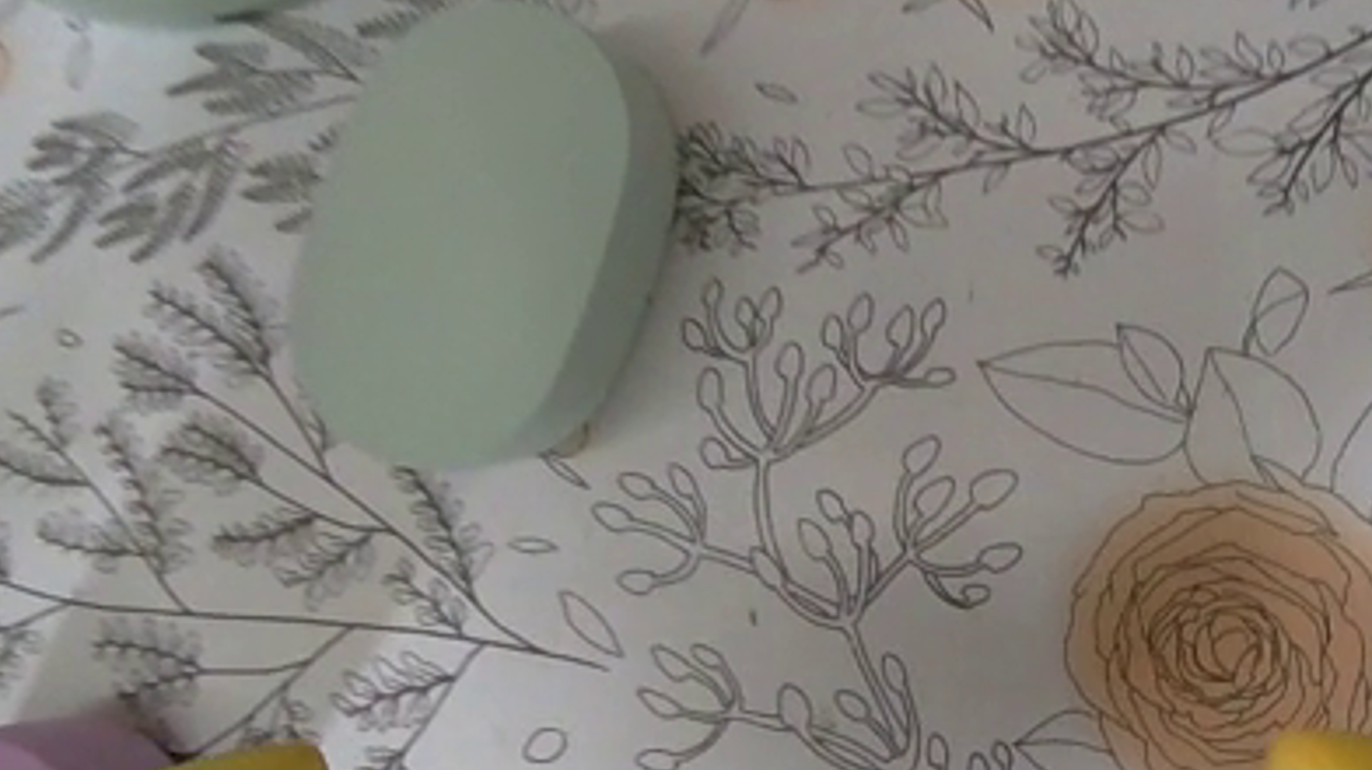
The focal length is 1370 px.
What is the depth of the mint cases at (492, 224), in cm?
16.6
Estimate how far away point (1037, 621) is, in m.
0.167
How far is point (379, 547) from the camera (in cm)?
19.2
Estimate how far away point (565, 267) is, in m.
0.161
